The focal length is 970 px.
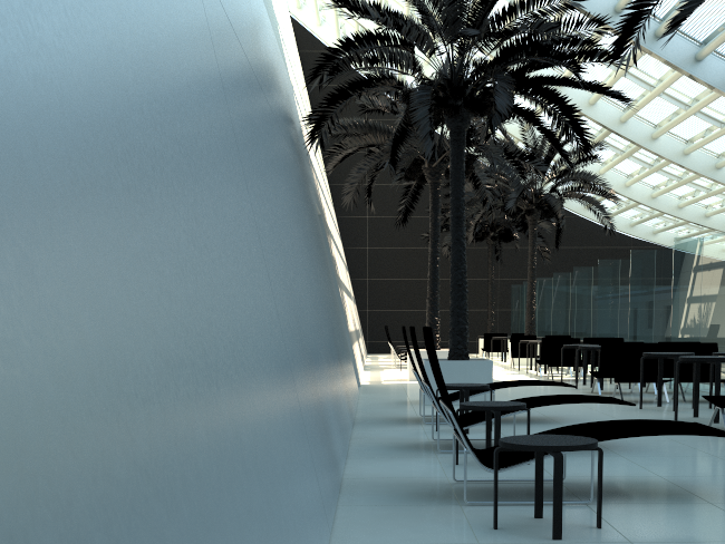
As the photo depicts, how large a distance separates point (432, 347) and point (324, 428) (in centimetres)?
99

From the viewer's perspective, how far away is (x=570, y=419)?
11.8 meters

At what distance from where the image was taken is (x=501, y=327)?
39.2m

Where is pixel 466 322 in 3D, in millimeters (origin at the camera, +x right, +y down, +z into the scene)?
(1566, 767, 14663)

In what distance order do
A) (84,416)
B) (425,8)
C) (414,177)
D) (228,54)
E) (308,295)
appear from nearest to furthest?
1. (84,416)
2. (228,54)
3. (308,295)
4. (425,8)
5. (414,177)

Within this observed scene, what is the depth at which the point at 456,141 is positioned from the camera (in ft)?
48.6

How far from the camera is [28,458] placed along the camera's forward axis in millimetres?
1297

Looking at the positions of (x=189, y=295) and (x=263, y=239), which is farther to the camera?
(x=263, y=239)

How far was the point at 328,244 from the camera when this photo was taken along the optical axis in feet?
61.8

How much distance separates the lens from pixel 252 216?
525 centimetres

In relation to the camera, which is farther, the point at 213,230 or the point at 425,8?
the point at 425,8

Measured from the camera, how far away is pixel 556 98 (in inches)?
570

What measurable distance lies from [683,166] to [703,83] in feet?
20.5

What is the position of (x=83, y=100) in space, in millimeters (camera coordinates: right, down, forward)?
(-587, -350, 2166)

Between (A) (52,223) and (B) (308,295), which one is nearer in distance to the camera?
(A) (52,223)

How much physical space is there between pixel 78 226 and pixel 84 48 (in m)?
0.61

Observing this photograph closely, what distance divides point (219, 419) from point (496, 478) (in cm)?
296

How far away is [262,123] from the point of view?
793 cm

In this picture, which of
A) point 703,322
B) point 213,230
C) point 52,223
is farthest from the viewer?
point 703,322

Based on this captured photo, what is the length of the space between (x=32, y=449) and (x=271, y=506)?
2104 millimetres

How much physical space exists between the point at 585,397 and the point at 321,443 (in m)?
3.96

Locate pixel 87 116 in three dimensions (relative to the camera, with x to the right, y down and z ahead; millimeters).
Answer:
(-580, -319, 2169)

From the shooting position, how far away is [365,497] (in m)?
6.44
